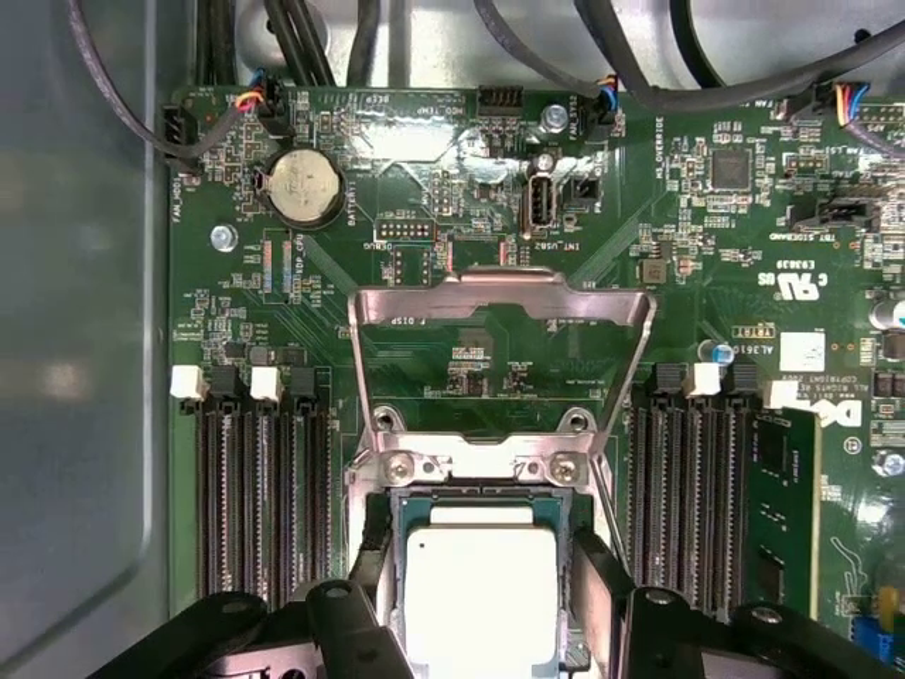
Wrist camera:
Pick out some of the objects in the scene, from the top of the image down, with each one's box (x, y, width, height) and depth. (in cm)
black cable: [669, 0, 56, 89]; 16.5 cm
black cable: [346, 0, 34, 88]; 17.3 cm
black cable: [574, 0, 331, 113]; 15.2 cm
black cable: [283, 0, 52, 86]; 17.1 cm
black cable: [264, 0, 50, 86]; 16.9 cm
black cable: [474, 0, 126, 98]; 11.2 cm
black cable: [209, 0, 27, 85]; 17.3 cm
black cable: [195, 0, 17, 86]; 17.2 cm
green motherboard: [170, 89, 735, 546]; 16.2 cm
metal screw: [542, 103, 28, 31]; 15.9 cm
black cable: [843, 120, 62, 41]; 14.5 cm
metal screw: [535, 153, 21, 20]; 15.0 cm
metal screw: [209, 224, 30, 29]; 15.9 cm
metal CPU socket bracket: [346, 267, 310, 286]; 15.6 cm
metal screw: [872, 450, 33, 28]; 16.3 cm
metal screw: [385, 453, 29, 32]; 15.6 cm
metal screw: [550, 455, 28, 29]; 15.7 cm
metal screw: [646, 588, 29, 17]; 10.8 cm
metal screw: [751, 607, 31, 17]; 9.8 cm

